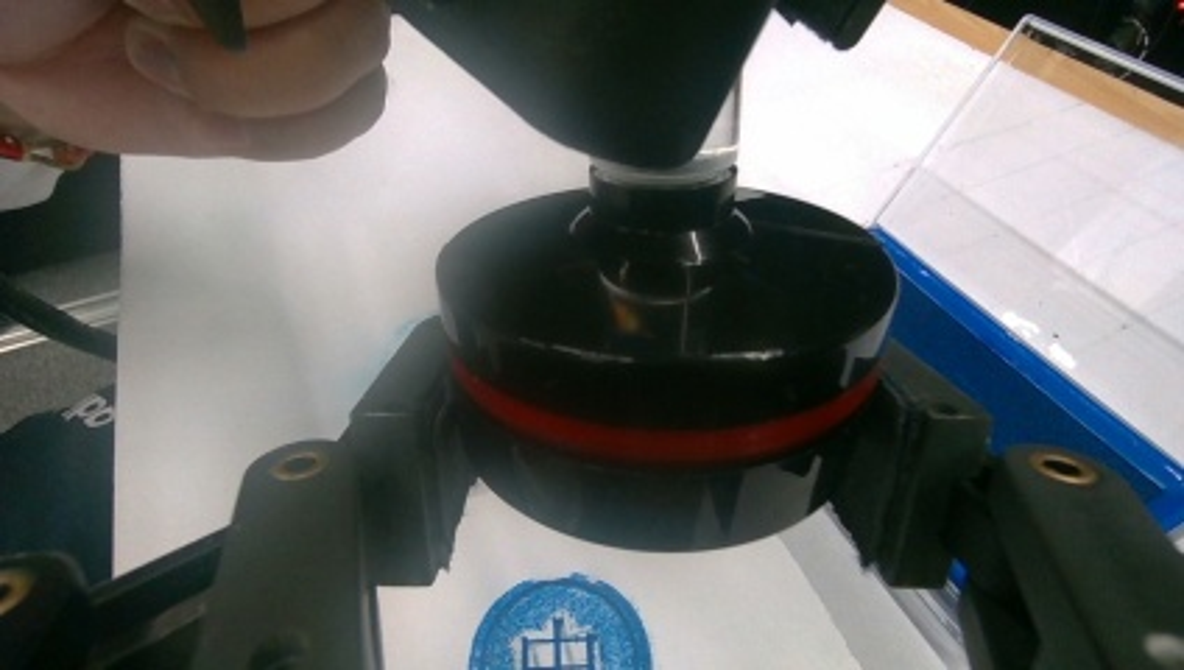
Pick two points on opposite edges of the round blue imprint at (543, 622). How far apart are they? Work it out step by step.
Real size: about 4.0 cm
Edges: (484, 622), (640, 622)
Size in the image = 640 - 484 = 156 px
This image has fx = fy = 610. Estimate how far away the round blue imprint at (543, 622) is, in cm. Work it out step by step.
Depth = focal length * real size / size in the image = 610 * 4.0 / 156 = 15.6 cm
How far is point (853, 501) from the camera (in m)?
0.09
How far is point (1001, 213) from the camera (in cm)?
27.8
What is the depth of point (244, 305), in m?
0.23
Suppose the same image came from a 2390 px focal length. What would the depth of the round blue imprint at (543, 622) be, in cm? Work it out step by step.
Depth = focal length * real size / size in the image = 2390 * 4.0 / 156 = 61.3 cm
